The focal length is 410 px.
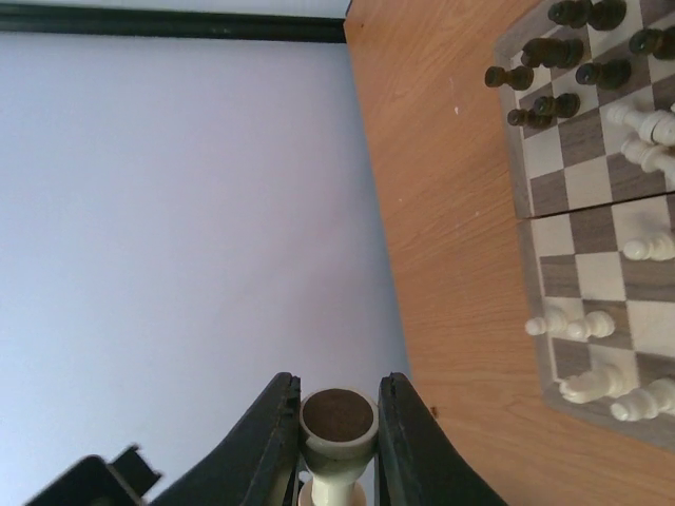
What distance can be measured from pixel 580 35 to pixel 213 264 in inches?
19.79

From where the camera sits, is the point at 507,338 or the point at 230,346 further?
the point at 230,346

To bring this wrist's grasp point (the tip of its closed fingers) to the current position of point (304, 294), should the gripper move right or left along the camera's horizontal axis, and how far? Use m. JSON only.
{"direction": "left", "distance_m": 0.051}

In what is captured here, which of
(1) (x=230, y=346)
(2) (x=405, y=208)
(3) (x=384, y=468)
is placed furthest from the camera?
(1) (x=230, y=346)

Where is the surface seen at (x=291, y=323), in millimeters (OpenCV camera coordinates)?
(-67, 106, 610)

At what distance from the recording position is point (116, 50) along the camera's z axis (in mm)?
626

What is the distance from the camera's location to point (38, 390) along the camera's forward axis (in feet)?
1.685

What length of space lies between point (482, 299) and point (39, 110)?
64.3 cm

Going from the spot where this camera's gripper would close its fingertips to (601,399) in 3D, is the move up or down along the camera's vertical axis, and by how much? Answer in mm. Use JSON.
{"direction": "down", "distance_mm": 64}

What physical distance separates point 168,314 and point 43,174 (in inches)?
10.22

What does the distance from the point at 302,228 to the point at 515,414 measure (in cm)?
39.1

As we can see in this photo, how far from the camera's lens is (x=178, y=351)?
0.564 metres

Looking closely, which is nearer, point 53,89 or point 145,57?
point 53,89

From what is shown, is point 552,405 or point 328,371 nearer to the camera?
point 552,405

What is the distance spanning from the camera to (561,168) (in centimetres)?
27.6

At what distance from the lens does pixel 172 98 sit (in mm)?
634

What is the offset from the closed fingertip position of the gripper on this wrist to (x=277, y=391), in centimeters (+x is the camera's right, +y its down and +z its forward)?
(-1.3, -0.6, -1.8)

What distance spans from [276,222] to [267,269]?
74mm

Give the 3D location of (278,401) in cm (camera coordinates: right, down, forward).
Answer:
(-1.0, 2.7, 7.4)

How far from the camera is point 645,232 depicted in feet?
0.745

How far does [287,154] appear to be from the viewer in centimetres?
66.5

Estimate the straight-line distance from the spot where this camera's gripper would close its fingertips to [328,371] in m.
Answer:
0.535

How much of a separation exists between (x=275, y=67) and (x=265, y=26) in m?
0.066

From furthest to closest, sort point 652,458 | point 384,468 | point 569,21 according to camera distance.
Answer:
point 652,458 > point 569,21 > point 384,468

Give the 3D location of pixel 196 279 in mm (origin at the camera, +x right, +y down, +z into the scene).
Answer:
(-200, 41, 589)

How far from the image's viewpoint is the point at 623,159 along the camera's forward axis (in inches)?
9.25

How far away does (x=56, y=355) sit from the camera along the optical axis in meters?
0.526
